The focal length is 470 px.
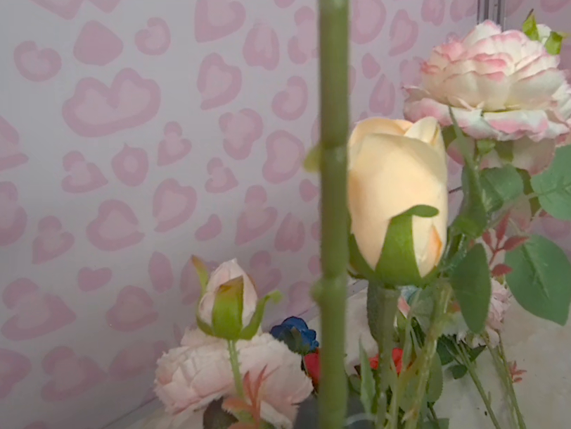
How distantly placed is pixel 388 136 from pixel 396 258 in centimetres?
3.9

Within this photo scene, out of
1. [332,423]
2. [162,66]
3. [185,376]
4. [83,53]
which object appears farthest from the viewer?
[162,66]

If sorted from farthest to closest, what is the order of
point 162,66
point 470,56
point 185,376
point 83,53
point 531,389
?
point 531,389 > point 162,66 > point 83,53 > point 185,376 > point 470,56

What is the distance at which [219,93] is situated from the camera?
58.8cm

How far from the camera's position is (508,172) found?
0.224 meters

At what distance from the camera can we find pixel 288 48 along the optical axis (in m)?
0.609

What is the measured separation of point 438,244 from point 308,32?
514 mm

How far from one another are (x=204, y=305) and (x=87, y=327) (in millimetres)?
465

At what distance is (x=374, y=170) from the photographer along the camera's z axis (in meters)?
0.161

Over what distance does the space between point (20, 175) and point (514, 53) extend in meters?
0.499

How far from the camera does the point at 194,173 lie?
60.9 cm

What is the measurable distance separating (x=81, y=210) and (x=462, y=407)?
497 millimetres

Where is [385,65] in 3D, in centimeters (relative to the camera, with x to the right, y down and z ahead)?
(15.4, -21.3, 69.2)

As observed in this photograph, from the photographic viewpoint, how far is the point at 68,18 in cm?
48.5

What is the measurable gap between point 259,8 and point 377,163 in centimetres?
47.1

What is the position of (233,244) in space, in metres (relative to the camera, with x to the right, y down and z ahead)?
(-0.069, 0.034, 0.674)

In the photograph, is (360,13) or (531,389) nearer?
(531,389)

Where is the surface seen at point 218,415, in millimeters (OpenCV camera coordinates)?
(-27, 79, 220)

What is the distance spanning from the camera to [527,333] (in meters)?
0.658

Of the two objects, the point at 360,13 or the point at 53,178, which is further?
the point at 360,13

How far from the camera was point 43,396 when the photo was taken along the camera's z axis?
620 millimetres

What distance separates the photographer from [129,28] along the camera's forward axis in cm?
51.3

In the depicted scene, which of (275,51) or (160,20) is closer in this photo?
(160,20)
